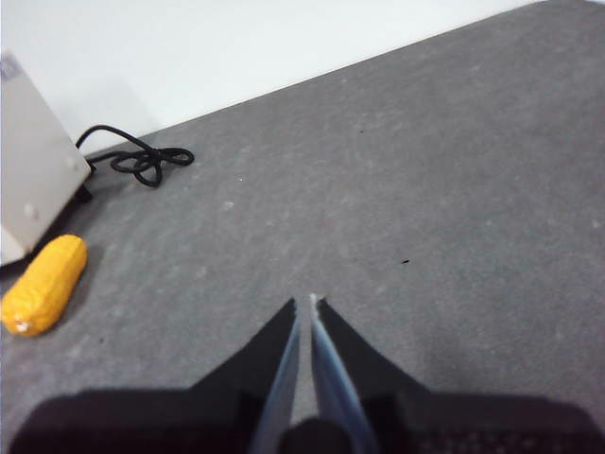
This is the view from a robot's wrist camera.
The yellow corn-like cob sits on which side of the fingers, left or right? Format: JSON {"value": "left"}
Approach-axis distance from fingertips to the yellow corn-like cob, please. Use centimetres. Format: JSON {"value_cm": 19.7}
